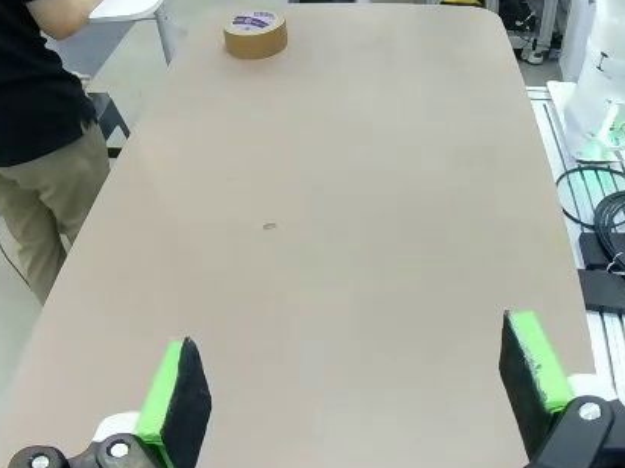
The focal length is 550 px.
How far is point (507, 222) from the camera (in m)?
0.619
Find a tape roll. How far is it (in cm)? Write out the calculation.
Pixel: (257, 32)
Edge pixels: (225, 34), (286, 34)
Size in pixels = 286 − 225 = 61 px
True size ≈ 10.4 cm
Distance from the camera = focal length × true size ÷ size in pixels = 550 × 10.4 ÷ 61 = 93.8 cm
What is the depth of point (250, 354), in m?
0.524
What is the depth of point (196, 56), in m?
0.948
